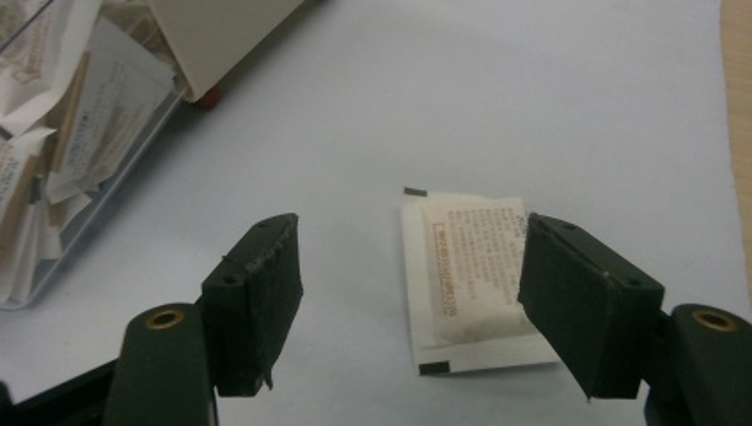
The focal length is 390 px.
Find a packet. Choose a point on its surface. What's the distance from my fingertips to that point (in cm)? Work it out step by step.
Where the fingertips would meet: at (405, 235), depth ~ 11.2 cm
Packet: at (474, 332), depth ~ 12.6 cm
Ahead = object depth - fingertip depth = 12.6 - 11.2 = 1.4 cm
Right of the fingertips ~ 2.3 cm
Down from the fingertips ~ 3.3 cm
Distance = sqrt(ahead**2 + right**2 + down**2) = sqrt(1.4**2 + 2.3**2 + 3.3**2) = 4.3 cm
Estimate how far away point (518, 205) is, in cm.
15.1
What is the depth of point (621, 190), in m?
0.165
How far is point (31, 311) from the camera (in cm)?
14.4
